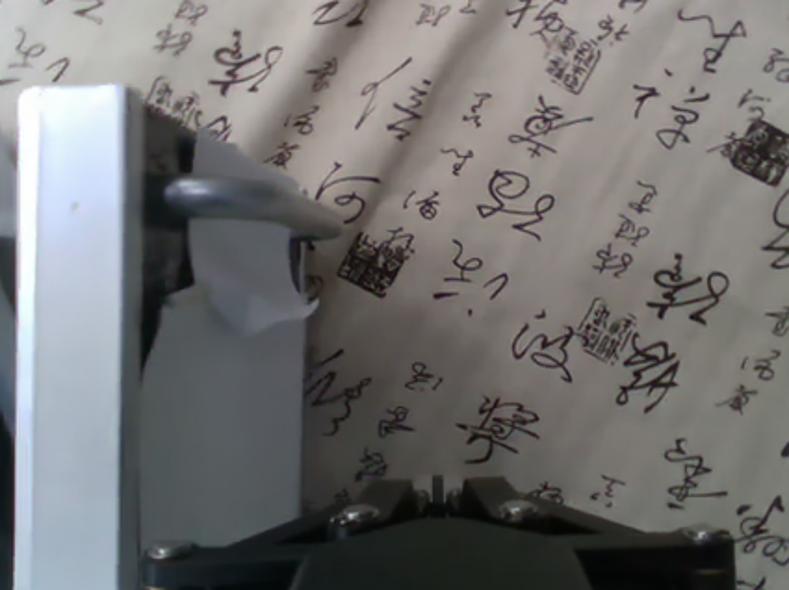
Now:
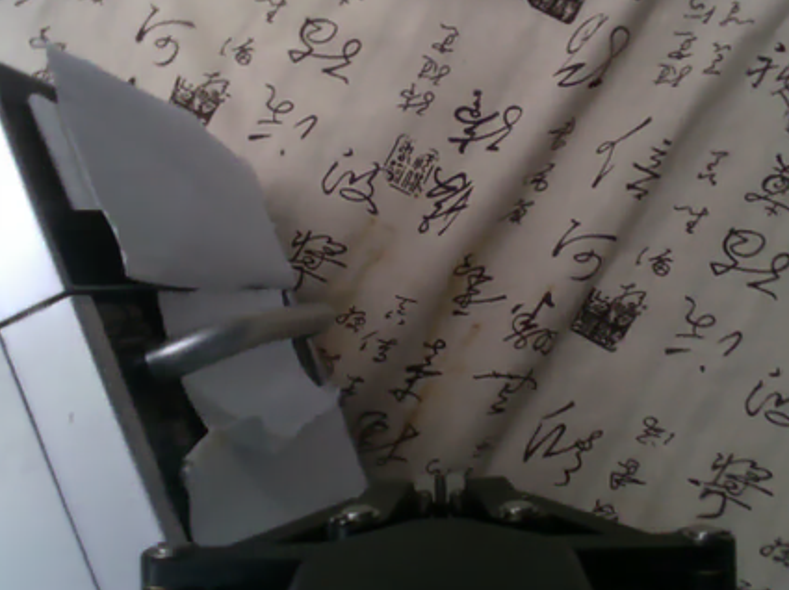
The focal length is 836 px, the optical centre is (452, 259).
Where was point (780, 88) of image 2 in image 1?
[539, 28]
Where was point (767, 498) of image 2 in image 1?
[534, 441]
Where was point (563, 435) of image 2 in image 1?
[332, 383]
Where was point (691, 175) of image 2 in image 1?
[456, 117]
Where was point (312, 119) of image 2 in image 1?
[64, 62]
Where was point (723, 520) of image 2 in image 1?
[490, 464]
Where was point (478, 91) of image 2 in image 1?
[237, 32]
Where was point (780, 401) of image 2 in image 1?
[546, 343]
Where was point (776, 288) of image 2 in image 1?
[540, 229]
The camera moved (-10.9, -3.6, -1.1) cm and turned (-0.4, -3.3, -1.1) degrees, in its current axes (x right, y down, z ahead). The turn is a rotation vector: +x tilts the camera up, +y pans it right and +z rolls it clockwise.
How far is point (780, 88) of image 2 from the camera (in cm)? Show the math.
In image 1: (539, 28)
Lens distortion: small
With the camera's turn undone = (539, 28) rotated by (0.4, 3.3, 1.1) degrees = (593, 22)
Parallax in x = 593 - 780 = -187 px
Pixels from centre = 593 - 452 = 141 px
Depth = (focal length * move right - pixels from centre * move ahead) / parallax = (836 * (-10.9) - 141 * (-1.1)) / (-187) = (-9112.4 - (-155.1)) / (-187) = -8957.3 / (-187) = 47.9 cm
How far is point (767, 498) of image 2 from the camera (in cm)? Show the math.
In image 1: (534, 441)
Lens distortion: small
With the camera's turn undone = (534, 441) rotated by (0.4, 3.3, 1.1) degrees = (579, 438)
Parallax in x = 579 - 767 = -188 px
Pixels from centre = 579 - 452 = 127 px
Depth = (focal length * move right - pixels from centre * move ahead) / parallax = (836 * (-10.9) - 127 * (-1.1)) / (-188) = (-9112.4 - (-139.7)) / (-188) = -8972.7 / (-188) = 47.7 cm
